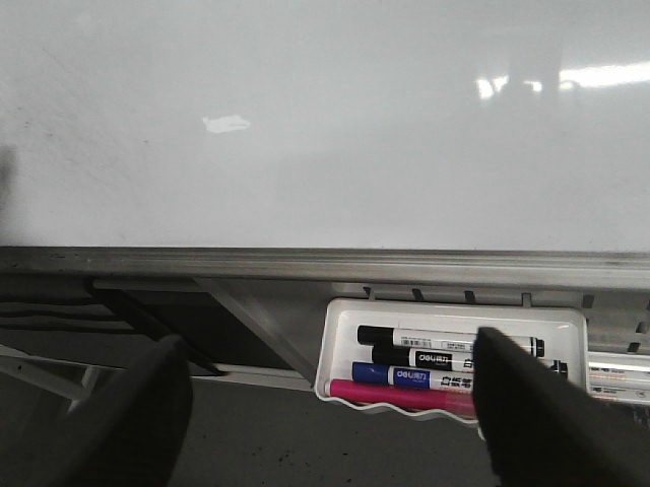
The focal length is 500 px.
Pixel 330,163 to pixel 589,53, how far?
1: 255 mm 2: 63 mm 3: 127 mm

3

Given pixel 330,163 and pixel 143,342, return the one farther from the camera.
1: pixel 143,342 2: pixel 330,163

1

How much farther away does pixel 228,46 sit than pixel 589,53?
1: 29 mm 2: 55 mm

2

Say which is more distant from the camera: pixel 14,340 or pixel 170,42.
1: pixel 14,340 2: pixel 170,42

1

